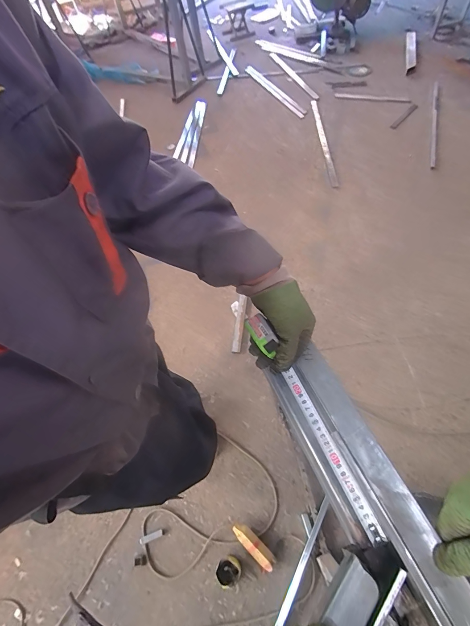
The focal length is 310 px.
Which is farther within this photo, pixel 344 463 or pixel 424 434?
pixel 424 434

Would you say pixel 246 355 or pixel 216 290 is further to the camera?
pixel 216 290

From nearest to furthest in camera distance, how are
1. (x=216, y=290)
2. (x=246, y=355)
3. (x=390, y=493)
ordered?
(x=390, y=493), (x=246, y=355), (x=216, y=290)

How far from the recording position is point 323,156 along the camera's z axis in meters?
2.37

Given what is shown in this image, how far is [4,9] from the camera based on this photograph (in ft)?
0.70

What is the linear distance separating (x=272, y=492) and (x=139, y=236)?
1.14m

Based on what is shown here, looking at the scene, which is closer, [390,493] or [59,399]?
[59,399]

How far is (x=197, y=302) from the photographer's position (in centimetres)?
170.7

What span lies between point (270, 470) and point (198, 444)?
1.979 ft

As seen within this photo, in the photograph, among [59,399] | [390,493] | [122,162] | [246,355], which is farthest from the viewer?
[246,355]

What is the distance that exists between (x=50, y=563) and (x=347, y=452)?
4.337 ft

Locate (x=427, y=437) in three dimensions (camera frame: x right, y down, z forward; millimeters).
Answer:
(787, 506, 1225)

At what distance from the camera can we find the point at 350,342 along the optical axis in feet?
4.84

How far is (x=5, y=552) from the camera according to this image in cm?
116.0

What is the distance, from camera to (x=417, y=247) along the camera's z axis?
5.921 feet

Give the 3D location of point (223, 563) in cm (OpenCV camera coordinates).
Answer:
(-3.8, 86.8, 103.5)

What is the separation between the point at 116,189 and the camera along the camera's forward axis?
0.32 metres

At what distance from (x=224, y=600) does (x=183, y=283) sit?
1.39 meters

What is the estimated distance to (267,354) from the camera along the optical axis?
0.44 metres

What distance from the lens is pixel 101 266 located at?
0.28m

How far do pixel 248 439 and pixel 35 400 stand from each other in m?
1.16

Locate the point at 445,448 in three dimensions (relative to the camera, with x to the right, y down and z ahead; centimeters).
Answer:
(83.7, 53.9, 119.1)

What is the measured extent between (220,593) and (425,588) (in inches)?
39.33
